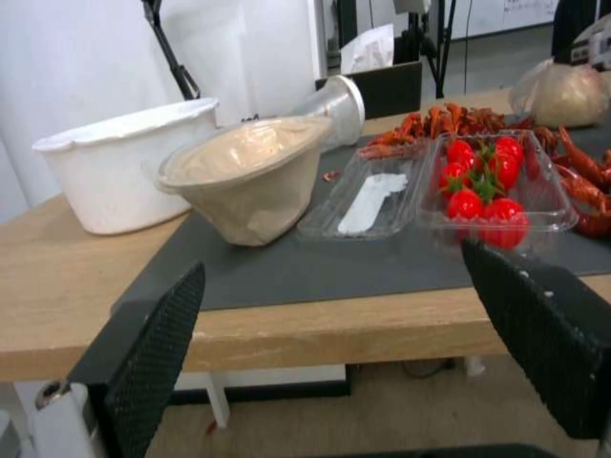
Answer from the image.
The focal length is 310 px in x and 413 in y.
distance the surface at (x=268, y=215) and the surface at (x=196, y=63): 0.655 m
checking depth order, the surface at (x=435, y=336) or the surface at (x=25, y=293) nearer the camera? the surface at (x=435, y=336)
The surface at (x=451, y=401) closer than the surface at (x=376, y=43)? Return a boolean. false
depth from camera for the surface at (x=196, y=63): 0.789 m
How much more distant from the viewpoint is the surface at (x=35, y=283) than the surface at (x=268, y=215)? 0.051 m
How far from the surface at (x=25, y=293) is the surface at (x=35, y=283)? 0.015 m
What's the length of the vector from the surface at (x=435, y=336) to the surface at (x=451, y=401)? 1.010 m
